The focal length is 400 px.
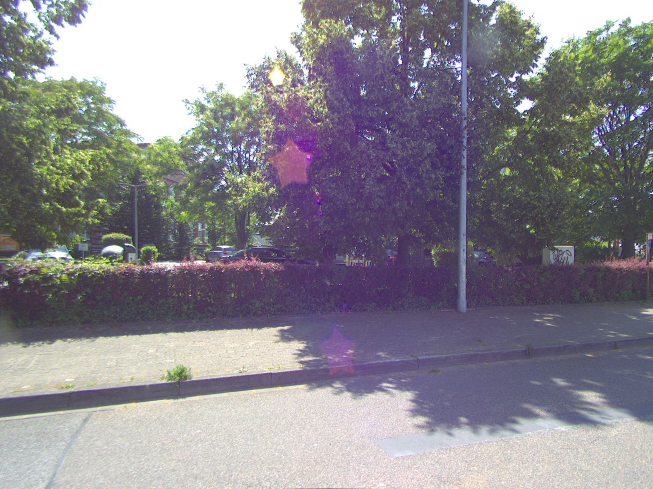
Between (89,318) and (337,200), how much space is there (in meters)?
4.93

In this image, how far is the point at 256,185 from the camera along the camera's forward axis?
11128 millimetres

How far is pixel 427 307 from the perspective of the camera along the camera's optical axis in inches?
359

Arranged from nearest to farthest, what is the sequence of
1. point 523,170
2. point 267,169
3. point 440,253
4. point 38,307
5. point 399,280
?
point 38,307, point 399,280, point 267,169, point 523,170, point 440,253

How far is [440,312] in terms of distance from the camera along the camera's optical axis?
28.9 feet

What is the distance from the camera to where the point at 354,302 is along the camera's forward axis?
8.53 m

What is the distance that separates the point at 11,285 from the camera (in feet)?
20.5

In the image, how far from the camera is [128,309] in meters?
6.93

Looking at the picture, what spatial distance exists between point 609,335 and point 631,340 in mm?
560

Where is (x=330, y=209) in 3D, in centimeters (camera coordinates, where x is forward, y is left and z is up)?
(872, -8, 72)

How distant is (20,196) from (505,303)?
35.5ft

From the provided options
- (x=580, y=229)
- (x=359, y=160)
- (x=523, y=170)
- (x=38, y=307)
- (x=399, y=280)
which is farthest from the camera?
(x=580, y=229)

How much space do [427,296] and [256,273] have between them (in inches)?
157

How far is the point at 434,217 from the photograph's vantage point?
1033cm

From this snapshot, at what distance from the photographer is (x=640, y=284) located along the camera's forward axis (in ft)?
39.9

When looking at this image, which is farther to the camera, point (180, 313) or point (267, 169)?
point (267, 169)

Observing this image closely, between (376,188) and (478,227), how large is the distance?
505 centimetres

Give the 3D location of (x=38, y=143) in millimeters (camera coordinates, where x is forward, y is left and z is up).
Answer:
(8196, 5840, 1961)

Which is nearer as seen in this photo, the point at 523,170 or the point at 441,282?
the point at 441,282

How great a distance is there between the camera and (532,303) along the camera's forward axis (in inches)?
408

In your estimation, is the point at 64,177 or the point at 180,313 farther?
the point at 64,177

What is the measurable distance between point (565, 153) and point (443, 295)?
5707mm

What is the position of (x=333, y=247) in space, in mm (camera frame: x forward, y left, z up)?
(11628, -198, -93)
